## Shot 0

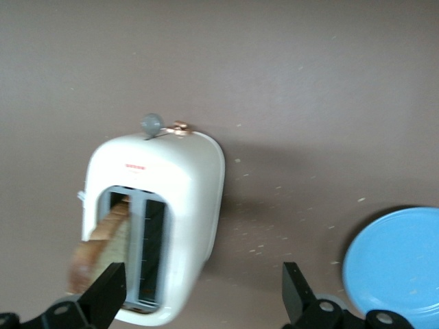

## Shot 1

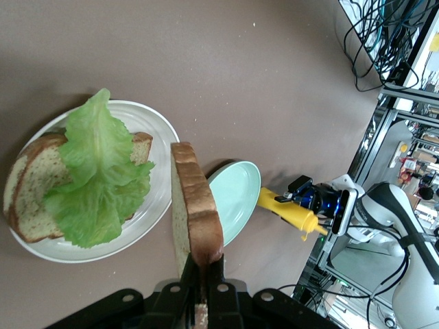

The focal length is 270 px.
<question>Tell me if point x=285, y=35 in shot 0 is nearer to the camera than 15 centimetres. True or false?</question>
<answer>false</answer>
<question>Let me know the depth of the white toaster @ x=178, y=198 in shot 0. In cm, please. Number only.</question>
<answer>27.1</answer>
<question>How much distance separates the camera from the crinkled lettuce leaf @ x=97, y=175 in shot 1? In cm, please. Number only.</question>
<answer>26.0</answer>
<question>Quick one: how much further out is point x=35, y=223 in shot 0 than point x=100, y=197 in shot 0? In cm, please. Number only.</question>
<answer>21.8</answer>
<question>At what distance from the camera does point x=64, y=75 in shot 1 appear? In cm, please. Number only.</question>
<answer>24.8</answer>
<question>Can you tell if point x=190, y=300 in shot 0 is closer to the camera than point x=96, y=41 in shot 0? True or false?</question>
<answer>false</answer>
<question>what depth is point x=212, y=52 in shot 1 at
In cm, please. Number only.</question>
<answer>36.9</answer>
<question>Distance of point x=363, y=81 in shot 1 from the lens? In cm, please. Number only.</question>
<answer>93.4</answer>
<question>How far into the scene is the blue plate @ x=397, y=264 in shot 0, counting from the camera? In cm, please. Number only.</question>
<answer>40.1</answer>
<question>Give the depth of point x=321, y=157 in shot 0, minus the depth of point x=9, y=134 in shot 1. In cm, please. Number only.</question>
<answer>16.2</answer>
